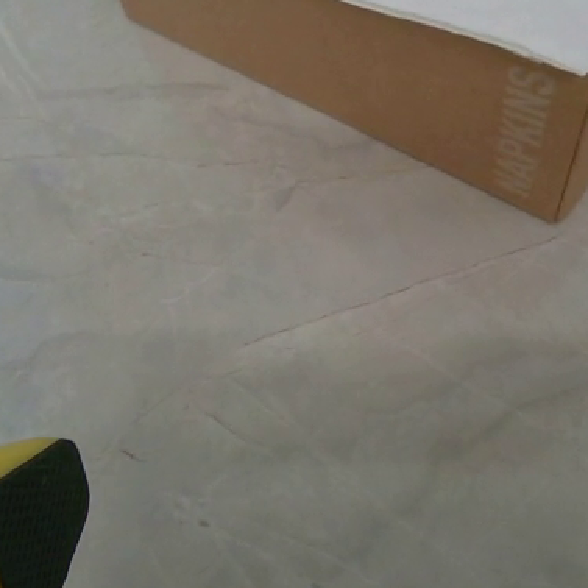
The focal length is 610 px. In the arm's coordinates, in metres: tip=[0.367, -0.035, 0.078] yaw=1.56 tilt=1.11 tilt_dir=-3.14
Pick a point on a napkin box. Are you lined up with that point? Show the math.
Napkin box: at (357, 66)
Going straight down, the gripper lands at: (393, 549)
Error right in the picture ≈ -0.006 m
Error up in the picture ≈ 0.126 m
Picture right, in the arm's axes = (cos(yaw), sin(yaw)) = (cos(1.56), sin(1.56)) = (0.011, 1.000)
Picture up, in the arm's axes = (-sin(yaw), cos(yaw)) = (-1.000, 0.011)
Move = error right · picture right + error up · picture up = -0.006 · (0.011, 1.000) + 0.126 · (-1.000, 0.011) = (-0.126, -0.005) m
Goal = tip + move = (0.367, -0.035) + (-0.126, -0.005) = (0.241, -0.040) m
Distance to move = √((-0.126)² + (-0.005)²) = 0.126 m
Lined up (within 0.02 m)? 0.126 ≥ 0.02, so no
